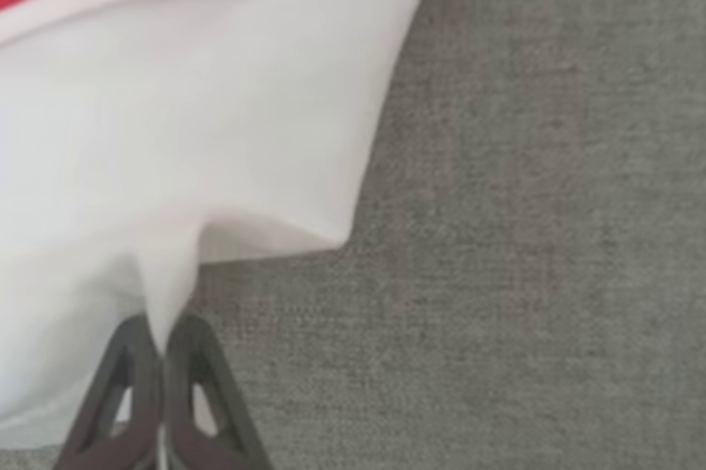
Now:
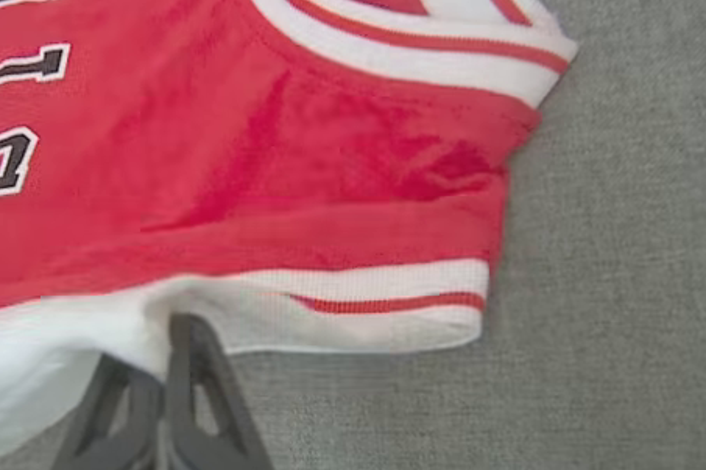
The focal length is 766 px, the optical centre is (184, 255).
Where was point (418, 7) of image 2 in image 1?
out of view
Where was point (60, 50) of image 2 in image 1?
out of view
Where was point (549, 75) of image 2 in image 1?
out of view
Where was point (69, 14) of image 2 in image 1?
out of view
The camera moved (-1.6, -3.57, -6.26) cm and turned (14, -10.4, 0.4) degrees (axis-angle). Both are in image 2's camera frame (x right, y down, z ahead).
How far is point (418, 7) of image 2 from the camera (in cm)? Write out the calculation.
Match in image 1: out of view, so can't triangulate
Depth by eye ≈ 19.0 cm
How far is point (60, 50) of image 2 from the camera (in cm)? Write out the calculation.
Match in image 1: out of view, so can't triangulate
Depth by eye ≈ 24.4 cm
